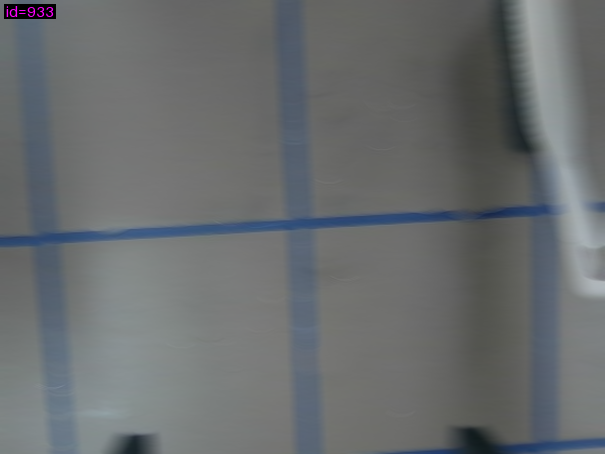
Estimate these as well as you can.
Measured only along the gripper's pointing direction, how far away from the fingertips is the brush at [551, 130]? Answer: 11.1 inches
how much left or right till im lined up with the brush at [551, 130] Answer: Right: 9.1 inches
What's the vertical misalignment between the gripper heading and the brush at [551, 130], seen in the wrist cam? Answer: Up: 5.5 inches
